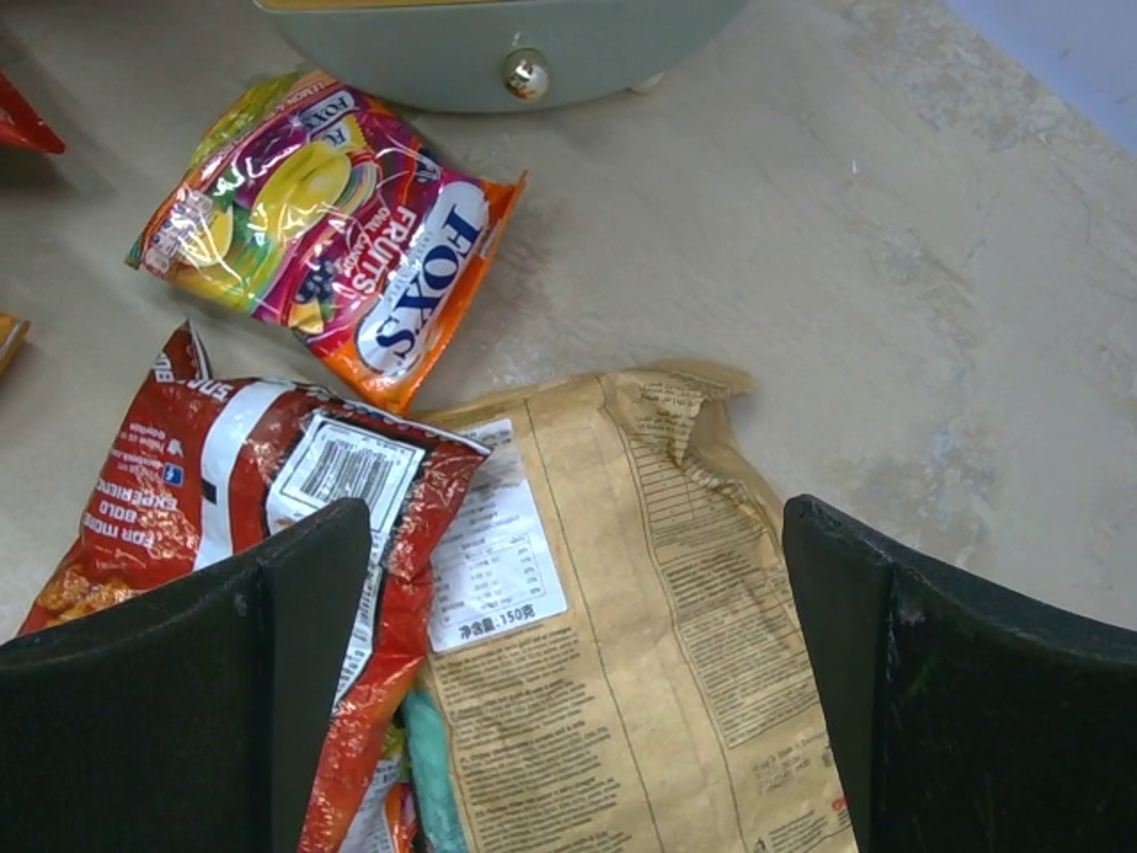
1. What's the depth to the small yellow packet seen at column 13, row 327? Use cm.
The range from the camera to the small yellow packet seen at column 13, row 327 is 30.2 cm.
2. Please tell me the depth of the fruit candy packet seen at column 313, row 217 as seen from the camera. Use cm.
In this image, the depth of the fruit candy packet seen at column 313, row 217 is roughly 31.7 cm.
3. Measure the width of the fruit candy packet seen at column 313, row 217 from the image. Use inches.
Side to side, the width of the fruit candy packet seen at column 313, row 217 is about 5.7 in.
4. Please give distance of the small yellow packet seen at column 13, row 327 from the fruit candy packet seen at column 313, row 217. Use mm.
In the real scene, the small yellow packet seen at column 13, row 327 and the fruit candy packet seen at column 313, row 217 are separated by 138 mm, point to point.
